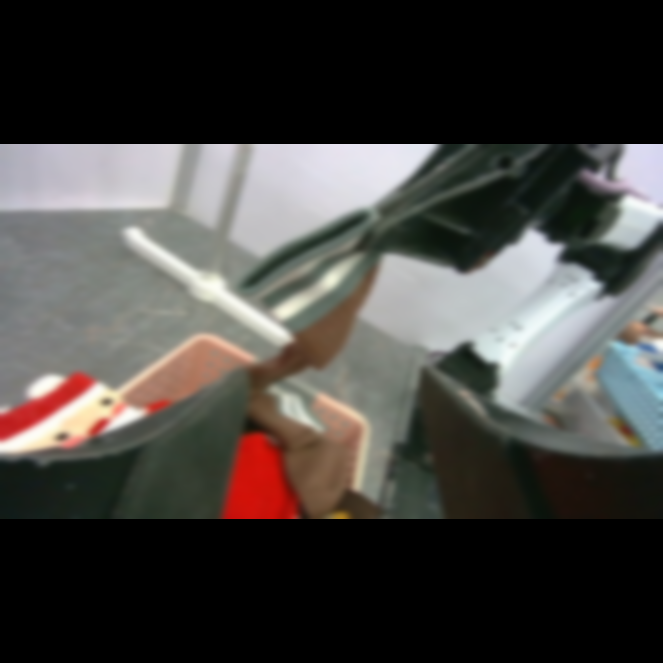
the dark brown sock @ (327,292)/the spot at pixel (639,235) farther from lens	spot at pixel (639,235)
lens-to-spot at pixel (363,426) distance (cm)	36.0
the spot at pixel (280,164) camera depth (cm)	78.5
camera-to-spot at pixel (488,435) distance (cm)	7.9
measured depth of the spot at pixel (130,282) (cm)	52.3
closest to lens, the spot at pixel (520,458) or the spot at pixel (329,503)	spot at pixel (520,458)
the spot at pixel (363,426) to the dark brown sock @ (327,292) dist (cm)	22.6
